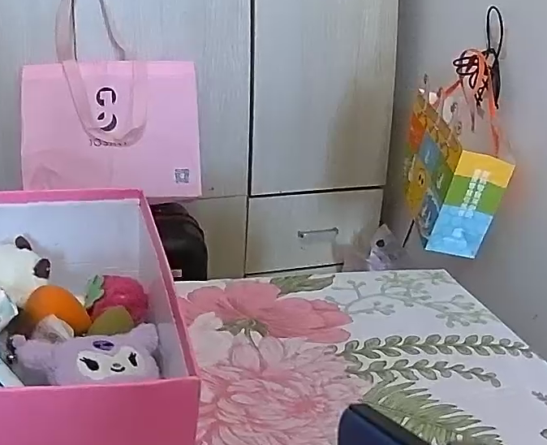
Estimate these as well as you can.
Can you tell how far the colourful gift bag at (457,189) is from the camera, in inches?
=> Around 37.9 inches
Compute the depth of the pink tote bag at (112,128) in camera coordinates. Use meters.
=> Around 1.017 meters
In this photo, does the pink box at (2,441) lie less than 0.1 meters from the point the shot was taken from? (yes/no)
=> No
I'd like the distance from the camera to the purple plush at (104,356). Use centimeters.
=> Around 37.7 centimeters
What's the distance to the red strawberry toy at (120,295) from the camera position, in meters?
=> Around 0.477 meters
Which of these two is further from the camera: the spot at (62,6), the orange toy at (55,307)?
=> The spot at (62,6)
